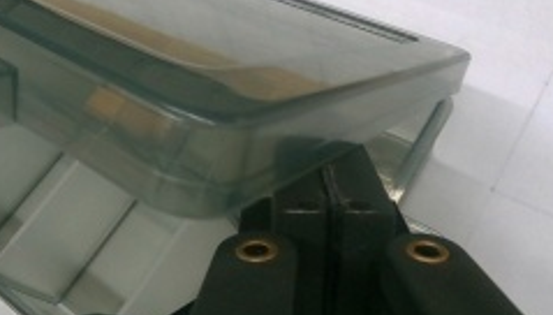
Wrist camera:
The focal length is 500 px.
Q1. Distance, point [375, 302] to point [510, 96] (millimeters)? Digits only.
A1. 149

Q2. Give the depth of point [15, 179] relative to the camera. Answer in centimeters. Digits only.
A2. 20.9

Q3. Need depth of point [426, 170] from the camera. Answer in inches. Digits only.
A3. 7.5

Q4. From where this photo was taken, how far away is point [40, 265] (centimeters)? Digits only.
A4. 17.5

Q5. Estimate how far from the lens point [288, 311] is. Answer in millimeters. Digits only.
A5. 62

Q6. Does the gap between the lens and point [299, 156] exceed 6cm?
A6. Yes.

